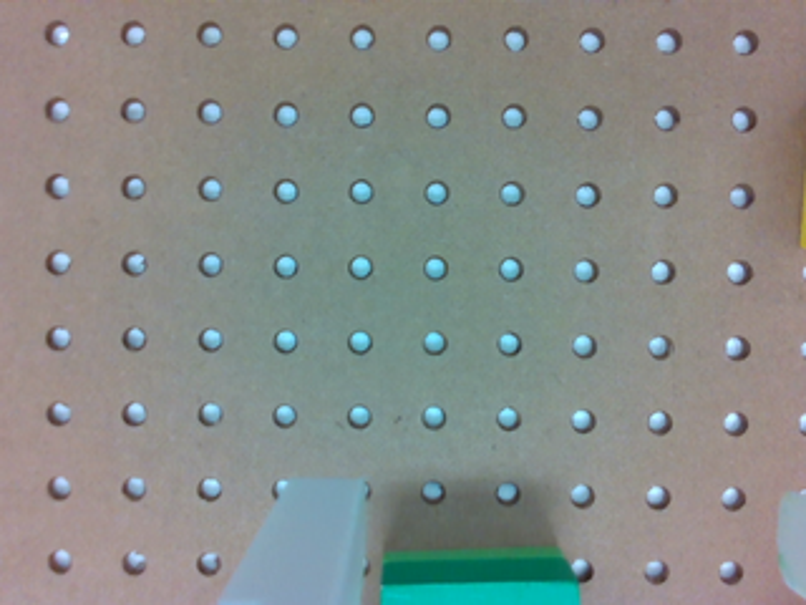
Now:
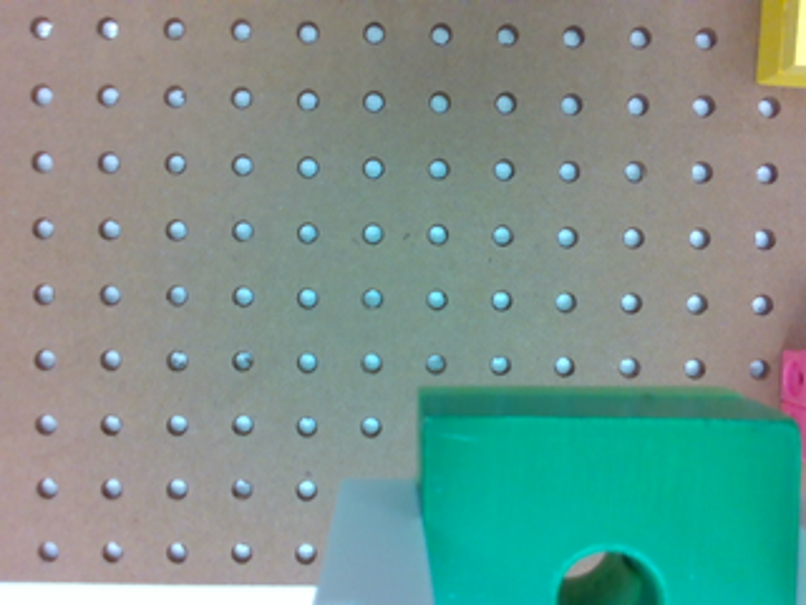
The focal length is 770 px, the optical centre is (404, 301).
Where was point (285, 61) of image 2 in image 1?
[259, 223]
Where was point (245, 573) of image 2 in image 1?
out of view
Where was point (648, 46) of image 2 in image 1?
[675, 205]
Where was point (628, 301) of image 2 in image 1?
[654, 495]
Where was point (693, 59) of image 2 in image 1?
[727, 219]
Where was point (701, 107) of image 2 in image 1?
[736, 273]
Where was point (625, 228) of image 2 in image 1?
[650, 411]
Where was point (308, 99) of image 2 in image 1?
[285, 264]
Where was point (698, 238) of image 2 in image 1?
[734, 422]
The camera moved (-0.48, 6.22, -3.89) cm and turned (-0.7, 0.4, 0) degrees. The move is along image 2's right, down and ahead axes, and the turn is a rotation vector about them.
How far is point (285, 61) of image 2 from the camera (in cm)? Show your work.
Same point in image 1: (259, 223)
Lens distortion: small
Without the rotation = (259, 223) rotated by (0.7, -0.4, 0) degrees = (253, 213)
Disparity in y = 213 - 61 = 152 px
Pixels from centre = 213 - 301 = -88 px
Depth = (focal length × move down - pixels from centre × move ahead) / disparity = (770 × 6.22 - (-88) × (-3.89)) / 152 = (4789.4 - 342.32) / 152 = 4447.08 / 152 = 29.3 cm
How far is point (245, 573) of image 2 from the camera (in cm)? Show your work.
Same point in image 1: out of view, so can't triangulate
Estimated depth ≈ 30.9 cm
